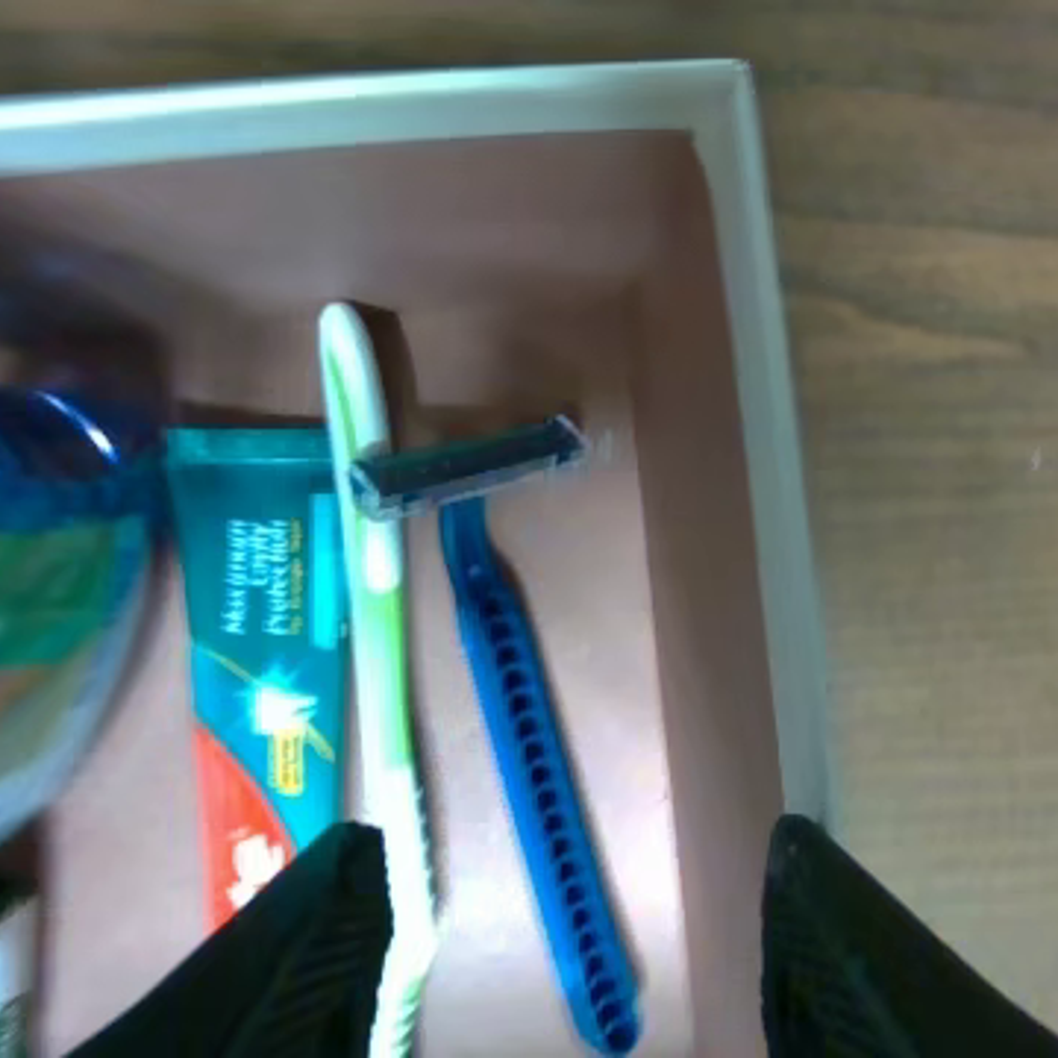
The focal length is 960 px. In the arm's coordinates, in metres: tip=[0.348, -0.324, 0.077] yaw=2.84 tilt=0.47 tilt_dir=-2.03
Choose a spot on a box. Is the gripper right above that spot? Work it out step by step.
Box: at (515, 204)
Going straight down, the gripper lands at: (509, 718)
Offset right in the picture: about -0.002 m
Offset up in the picture: about 0.075 m
Picture right, in the arm's axes = (cos(yaw), sin(yaw)) = (cos(2.84), sin(2.84)) = (-0.955, 0.297)
Picture up, in the arm's axes = (-sin(yaw), cos(yaw)) = (-0.297, -0.955)
Move = offset right * picture right + offset up * picture up = -0.002 * (-0.955, 0.297) + 0.075 * (-0.297, -0.955) = (-0.020, -0.072) m
Goal = tip + move = (0.348, -0.324) + (-0.020, -0.072) = (0.328, -0.396) m
Distance to move = sqrt((-0.020)^2 + (-0.072)^2) = 0.075 m
Lined up (within 0.02 m)? 0.075 >= 0.02, so no
